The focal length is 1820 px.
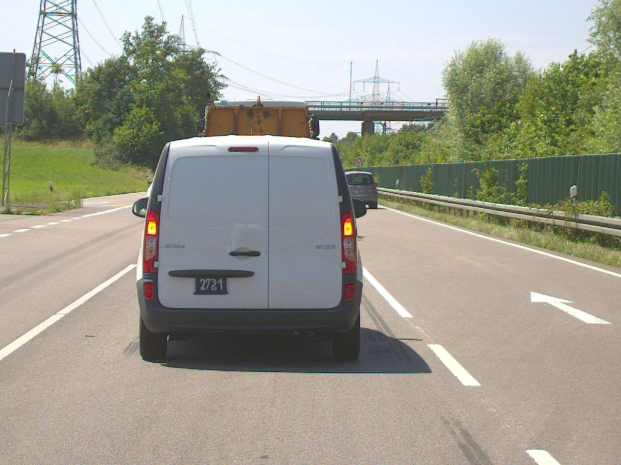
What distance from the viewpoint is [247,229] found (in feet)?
44.9

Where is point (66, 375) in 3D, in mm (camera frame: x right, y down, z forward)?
(-1802, 1053, 13398)

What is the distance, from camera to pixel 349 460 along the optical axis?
31.4ft

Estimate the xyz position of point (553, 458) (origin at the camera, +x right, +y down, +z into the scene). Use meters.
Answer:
(1.29, 1.19, 9.70)

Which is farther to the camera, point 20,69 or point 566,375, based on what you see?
point 20,69

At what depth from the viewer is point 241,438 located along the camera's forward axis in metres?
10.3

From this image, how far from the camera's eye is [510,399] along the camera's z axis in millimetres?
12244

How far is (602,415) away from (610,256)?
2153 centimetres

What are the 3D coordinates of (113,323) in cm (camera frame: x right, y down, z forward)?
(-193, 89, 1785)

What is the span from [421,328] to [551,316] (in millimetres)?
2059

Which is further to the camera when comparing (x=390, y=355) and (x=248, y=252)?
(x=390, y=355)

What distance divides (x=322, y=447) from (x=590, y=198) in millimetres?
28689

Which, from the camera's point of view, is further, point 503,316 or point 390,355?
point 503,316

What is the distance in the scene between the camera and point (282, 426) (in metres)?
10.8

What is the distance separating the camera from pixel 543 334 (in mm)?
17253

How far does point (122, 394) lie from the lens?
12.3 meters

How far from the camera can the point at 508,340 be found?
16596 mm

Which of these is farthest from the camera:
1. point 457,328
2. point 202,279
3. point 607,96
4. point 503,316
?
point 607,96

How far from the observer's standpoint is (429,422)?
11.0 metres

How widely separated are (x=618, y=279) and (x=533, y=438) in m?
16.3

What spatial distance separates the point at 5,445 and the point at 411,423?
2.52 m

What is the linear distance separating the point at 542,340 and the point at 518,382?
10.7ft

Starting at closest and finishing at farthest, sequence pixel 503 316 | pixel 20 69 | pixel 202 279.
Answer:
pixel 202 279 < pixel 503 316 < pixel 20 69
